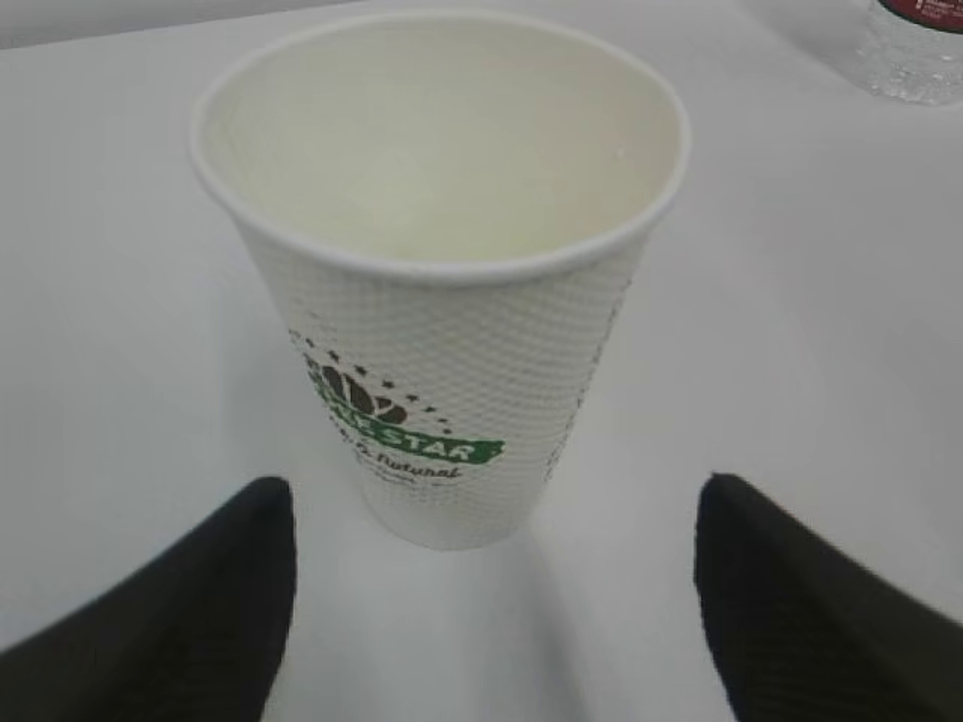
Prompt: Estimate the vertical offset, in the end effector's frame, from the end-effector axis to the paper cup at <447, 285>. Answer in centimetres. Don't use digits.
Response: up by four centimetres

